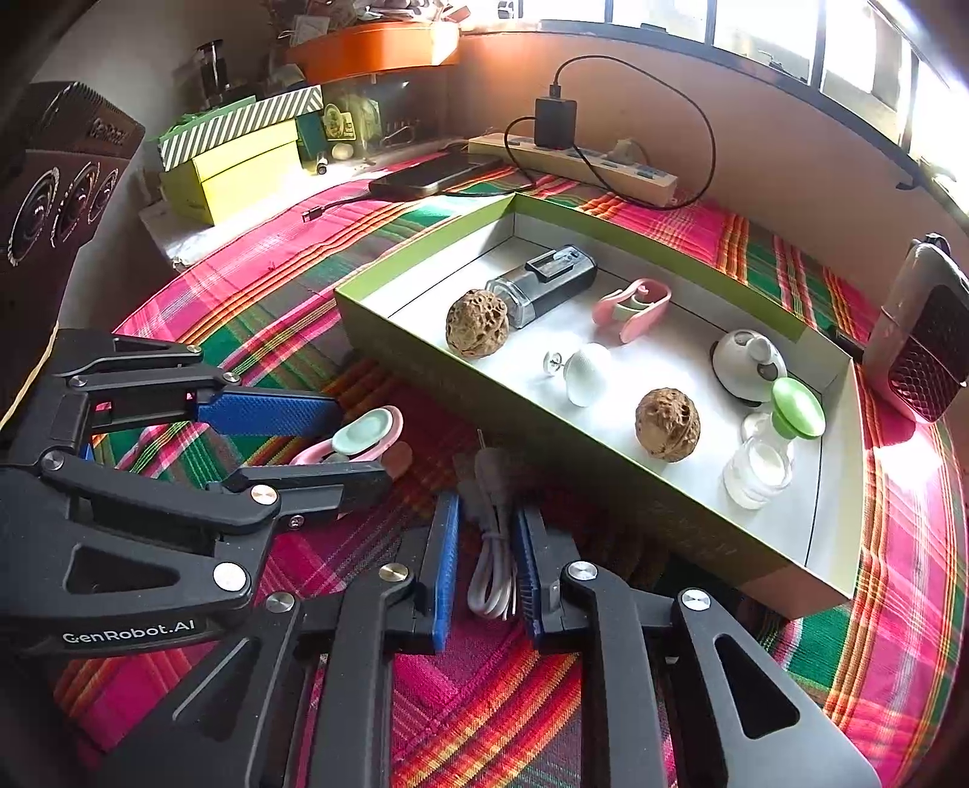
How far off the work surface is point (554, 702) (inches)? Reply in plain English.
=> Its height is 0 in.
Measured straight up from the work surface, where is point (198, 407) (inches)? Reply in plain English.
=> It's 2 in up.
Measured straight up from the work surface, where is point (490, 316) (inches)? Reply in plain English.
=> It's 1 in up.
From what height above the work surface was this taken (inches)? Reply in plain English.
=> It's 5 in up.
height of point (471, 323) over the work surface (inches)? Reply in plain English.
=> It's 1 in up.
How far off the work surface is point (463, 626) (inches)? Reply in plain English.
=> It's 0 in up.
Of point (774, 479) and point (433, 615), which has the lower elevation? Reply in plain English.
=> Point (774, 479) is lower.
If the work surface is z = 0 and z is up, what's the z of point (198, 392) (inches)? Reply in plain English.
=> Its height is 2 in.
